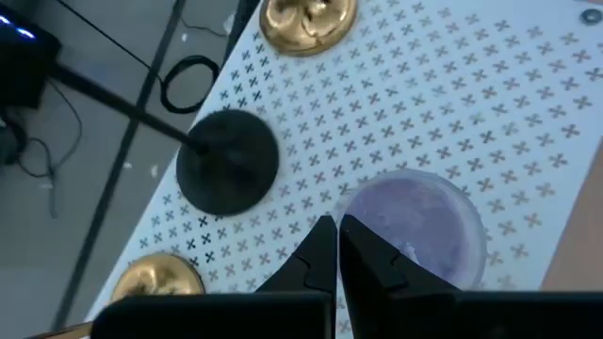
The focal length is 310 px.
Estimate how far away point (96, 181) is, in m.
1.502
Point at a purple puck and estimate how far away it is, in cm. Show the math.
Location: (415, 226)
Edges: (372, 180), (485, 259)
Apparent span = √((485 − 372)² + (259 − 180)²) = 138 px
Actual span ≈ 6.6 cm
Distance = focal length × actual span ÷ apparent span = 310 × 6.6 ÷ 138 = 14.8 cm
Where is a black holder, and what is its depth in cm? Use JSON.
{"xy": [228, 163], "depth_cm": 17.3}
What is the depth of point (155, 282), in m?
0.175
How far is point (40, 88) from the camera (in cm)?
179.6
